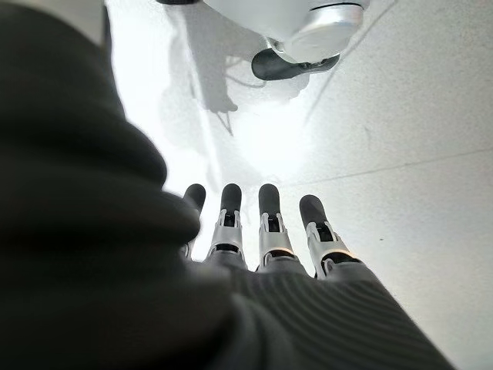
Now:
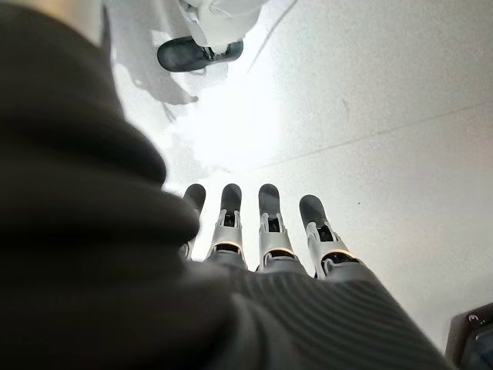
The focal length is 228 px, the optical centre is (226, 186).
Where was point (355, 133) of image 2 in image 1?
[378, 163]
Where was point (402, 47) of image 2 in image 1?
[436, 75]
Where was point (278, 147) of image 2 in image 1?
[291, 171]
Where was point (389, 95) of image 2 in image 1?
[419, 125]
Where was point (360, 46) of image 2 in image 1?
[387, 73]
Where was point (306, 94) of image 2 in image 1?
[323, 119]
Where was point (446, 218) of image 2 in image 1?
[486, 267]
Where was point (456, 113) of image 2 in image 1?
out of view
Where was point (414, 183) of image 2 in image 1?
[448, 224]
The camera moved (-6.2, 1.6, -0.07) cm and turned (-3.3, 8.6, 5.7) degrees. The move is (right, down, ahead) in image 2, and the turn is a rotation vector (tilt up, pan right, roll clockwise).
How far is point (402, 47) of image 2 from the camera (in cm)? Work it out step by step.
Match in image 1: (436, 75)
Lens distortion: small
Without the rotation = (436, 75) rotated by (3.3, -8.6, -5.7) degrees = (374, 55)
Shift in x = 374 - 402 = -28 px
Pixels from centre = 374 - 226 = 148 px
Depth = (focal length · move right - pixels from centre · move ahead) / shift = (228 · (-6.2) - 148 · (-0.07)) / (-28) = (-1413.6 - (-10.36)) / (-28) = -1403.24 / (-28) = 50.1 cm
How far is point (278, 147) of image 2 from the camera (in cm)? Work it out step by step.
Match in image 1: (291, 171)
Lens distortion: small
Without the rotation = (291, 171) rotated by (3.3, -8.6, -5.7) degrees = (253, 154)
Shift in x = 253 - 278 = -25 px
Pixels from centre = 253 - 226 = 27 px
Depth = (focal length · move right - pixels from centre · move ahead) / shift = (228 · (-6.2) - 27 · (-0.07)) / (-25) = (-1413.6 - (-1.89)) / (-25) = -1411.71 / (-25) = 56.5 cm
